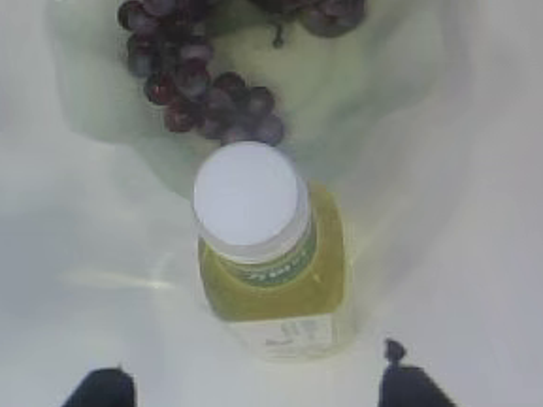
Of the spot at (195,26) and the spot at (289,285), the spot at (289,285) is higher.
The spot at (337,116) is 0 inches above the tabletop.
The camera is 20 inches above the tabletop.
